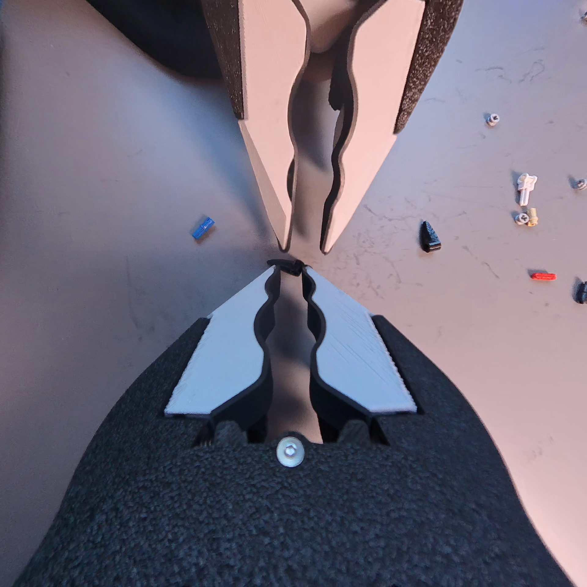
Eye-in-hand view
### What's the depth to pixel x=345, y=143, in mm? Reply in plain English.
Close to 112 mm.

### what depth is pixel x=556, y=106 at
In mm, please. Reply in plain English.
The camera is 204 mm from pixel x=556, y=106.

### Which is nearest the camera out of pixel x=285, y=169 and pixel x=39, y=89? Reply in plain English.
That would be pixel x=285, y=169.

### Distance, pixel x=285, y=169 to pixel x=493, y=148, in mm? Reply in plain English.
Looks like 183 mm.

